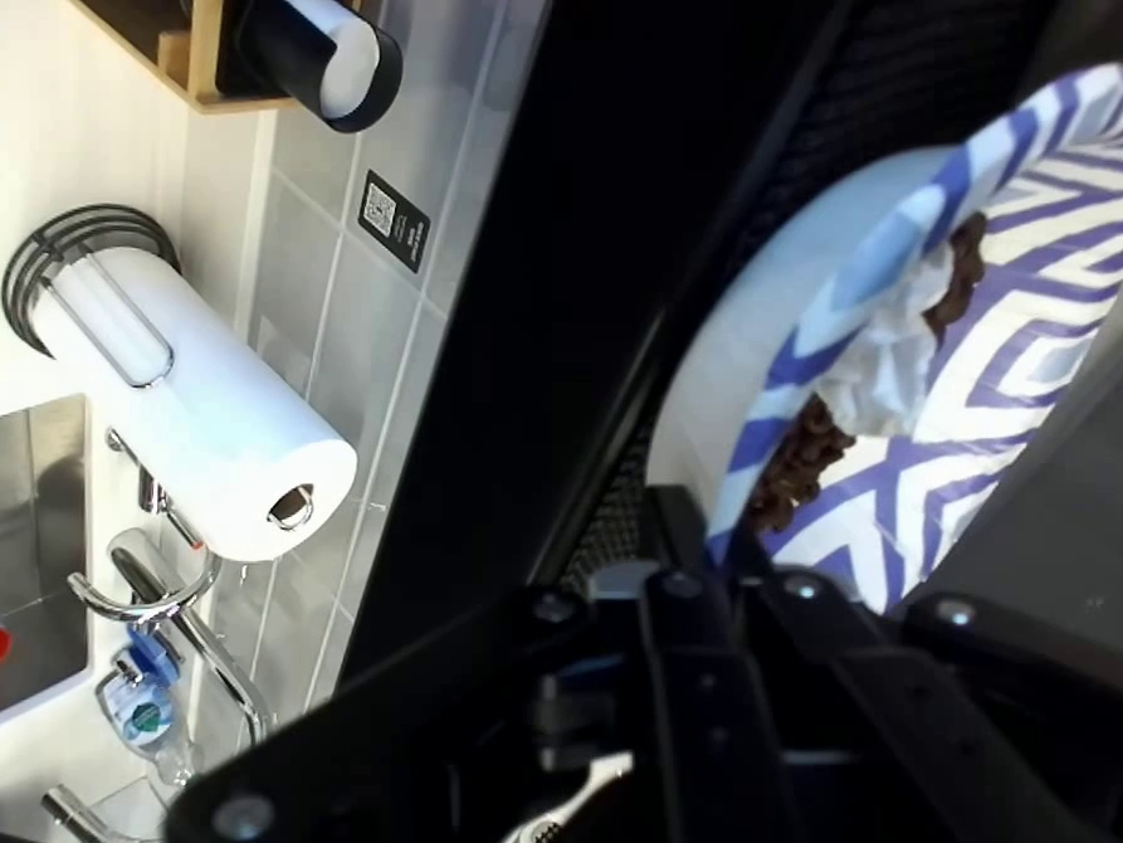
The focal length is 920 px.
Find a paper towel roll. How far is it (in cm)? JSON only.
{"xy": [229, 438], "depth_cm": 72.1}
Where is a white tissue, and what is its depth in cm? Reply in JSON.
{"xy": [872, 385], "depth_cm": 19.6}
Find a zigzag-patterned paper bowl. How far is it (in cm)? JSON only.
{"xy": [984, 413], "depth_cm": 22.8}
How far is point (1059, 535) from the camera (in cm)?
46.1
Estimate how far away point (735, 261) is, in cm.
15.8
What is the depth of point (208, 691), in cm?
129.4
